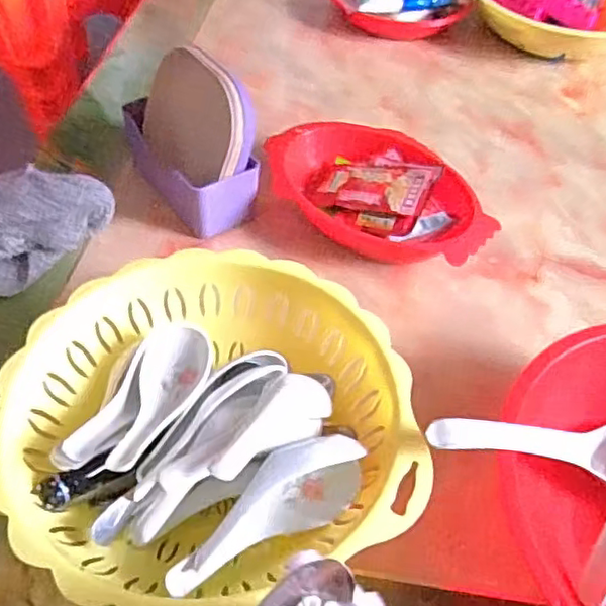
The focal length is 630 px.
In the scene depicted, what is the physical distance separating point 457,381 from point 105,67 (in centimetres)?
54.5

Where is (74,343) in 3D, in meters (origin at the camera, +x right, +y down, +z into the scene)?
(-0.156, 0.028, 0.431)

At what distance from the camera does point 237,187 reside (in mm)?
547

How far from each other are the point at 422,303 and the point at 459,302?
3.2 centimetres

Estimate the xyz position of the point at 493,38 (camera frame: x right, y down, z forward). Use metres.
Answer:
(0.247, -0.343, 0.820)

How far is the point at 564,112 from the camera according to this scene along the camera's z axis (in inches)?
28.56

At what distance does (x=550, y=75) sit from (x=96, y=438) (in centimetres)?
68.7

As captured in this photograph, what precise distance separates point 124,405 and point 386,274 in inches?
9.87

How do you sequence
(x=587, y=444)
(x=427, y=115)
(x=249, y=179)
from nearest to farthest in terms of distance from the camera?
(x=587, y=444) → (x=249, y=179) → (x=427, y=115)

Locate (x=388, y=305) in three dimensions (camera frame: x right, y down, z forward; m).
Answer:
(0.072, 0.002, 0.531)

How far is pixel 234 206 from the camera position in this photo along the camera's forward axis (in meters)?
0.56

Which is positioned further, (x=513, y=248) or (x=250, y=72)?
(x=250, y=72)

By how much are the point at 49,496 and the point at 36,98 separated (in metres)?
1.01

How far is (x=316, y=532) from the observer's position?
0.38 meters

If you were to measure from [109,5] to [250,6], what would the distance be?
0.52m

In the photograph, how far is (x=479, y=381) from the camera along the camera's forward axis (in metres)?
0.47

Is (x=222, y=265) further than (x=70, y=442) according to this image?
Yes

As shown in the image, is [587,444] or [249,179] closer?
[587,444]

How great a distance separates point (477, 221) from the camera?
21.24 inches

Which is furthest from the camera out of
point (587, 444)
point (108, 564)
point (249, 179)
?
point (249, 179)

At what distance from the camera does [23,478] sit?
0.36m

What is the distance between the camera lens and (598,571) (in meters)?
0.38

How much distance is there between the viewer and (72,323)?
428mm
